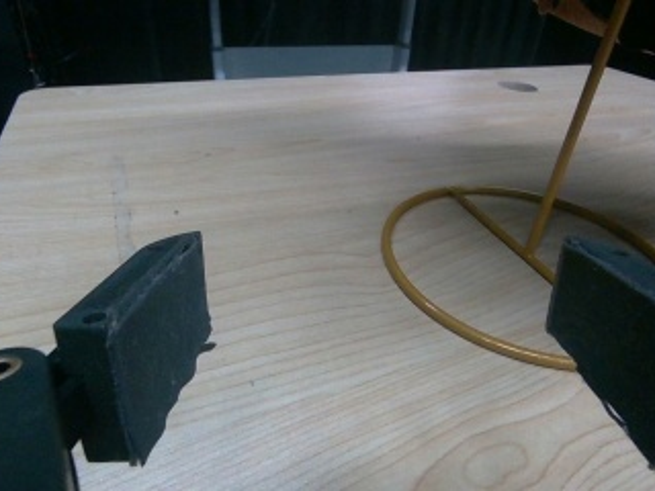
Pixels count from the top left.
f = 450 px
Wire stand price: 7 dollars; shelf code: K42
Tell me how far it is between the spot at pixel column 582, row 48 and the spot at pixel column 447, row 205. [inches] Roughly is fine. Answer in JSON.
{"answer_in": 56}

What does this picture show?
A robot gripper's two dark jaws are held over a light wood-grain tabletop, with a round-based, gold-brown wire object on the right.

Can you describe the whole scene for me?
A pale wooden table fills most of the view, with a dark gripper jaw near each side in the foreground. On the right, a thin mustard-coloured rod rises from a ring with a bar across it. Behind the table it is mostly dark, with a pale greyish frame near the top.

Please report the distance between the lens and the stand near column 529, row 254. [inches] Roughly is fine. Answer in JSON.
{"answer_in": 10}

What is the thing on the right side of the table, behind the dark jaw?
A gold-brown wire stand with a ring base

is the spot at pixel column 37, row 330 behind the spot at pixel column 522, row 156 depth-wise
Answer in JSON.
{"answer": false}

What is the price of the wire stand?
7 dollars

How far apart are the stand near column 529, row 254 and the spot at pixel column 308, row 391 in real space, point to point? [inches] Roughly is fine. Answer in JSON.
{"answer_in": 6}

